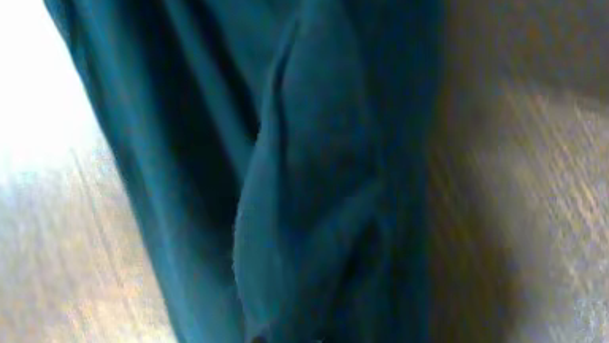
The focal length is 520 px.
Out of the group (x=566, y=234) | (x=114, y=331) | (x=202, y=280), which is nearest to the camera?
(x=566, y=234)

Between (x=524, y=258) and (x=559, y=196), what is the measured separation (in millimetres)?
22

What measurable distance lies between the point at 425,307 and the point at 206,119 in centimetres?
10.6

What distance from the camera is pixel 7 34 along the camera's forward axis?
246 millimetres

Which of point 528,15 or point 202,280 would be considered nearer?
point 528,15

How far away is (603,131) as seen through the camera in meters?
0.160

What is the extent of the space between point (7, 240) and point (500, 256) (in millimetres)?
220

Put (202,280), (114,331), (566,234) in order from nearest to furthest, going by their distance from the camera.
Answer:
1. (566,234)
2. (202,280)
3. (114,331)

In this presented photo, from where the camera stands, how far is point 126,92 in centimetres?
20.7

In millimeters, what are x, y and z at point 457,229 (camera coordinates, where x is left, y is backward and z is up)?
(-51, -174, -19)

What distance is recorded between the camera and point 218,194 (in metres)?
0.197

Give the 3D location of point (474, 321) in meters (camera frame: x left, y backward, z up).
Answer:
(-0.056, -0.171, -0.050)

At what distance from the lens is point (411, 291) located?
17.6cm

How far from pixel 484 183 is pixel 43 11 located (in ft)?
0.688

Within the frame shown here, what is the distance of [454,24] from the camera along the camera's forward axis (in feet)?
0.577

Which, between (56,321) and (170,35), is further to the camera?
(56,321)

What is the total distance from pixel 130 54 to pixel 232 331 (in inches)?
4.52

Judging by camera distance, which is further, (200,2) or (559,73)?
(200,2)

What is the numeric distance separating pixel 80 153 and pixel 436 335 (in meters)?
0.168

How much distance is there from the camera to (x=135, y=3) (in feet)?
0.676

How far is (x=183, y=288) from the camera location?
0.658ft

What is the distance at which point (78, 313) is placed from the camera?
0.744ft

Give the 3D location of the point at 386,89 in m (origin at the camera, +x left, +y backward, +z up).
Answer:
(-0.027, -0.174, 0.027)
